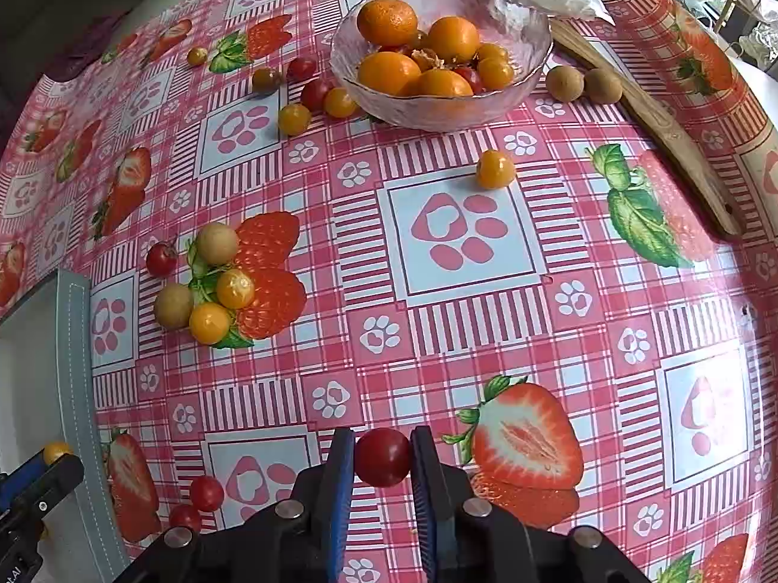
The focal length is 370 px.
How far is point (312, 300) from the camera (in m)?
0.189
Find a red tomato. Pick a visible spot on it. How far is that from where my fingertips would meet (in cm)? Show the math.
Where the fingertips would meet: at (382, 447), depth ≈ 12.9 cm
Red tomato: at (383, 457), depth ≈ 11.5 cm
Ahead = object depth - fingertip depth = 11.5 - 12.9 = -1.4 cm
Right of the fingertips ≈ 0.0 cm
Down from the fingertips ≈ -0.1 cm
Straight-line distance = sqrt(ahead^2 + right^2 + down^2) = sqrt((-1.4)^2 + 0.0^2 + (-0.1)^2) = 1.4 cm
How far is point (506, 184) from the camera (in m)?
0.166
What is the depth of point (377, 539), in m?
0.168
